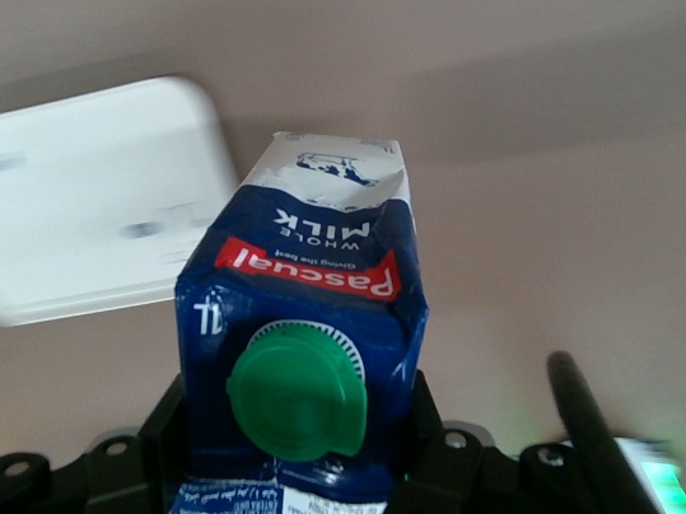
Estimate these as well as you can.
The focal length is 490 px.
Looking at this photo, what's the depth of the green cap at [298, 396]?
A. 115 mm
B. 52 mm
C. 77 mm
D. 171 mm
A

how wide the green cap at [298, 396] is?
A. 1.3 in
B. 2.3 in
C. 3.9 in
A

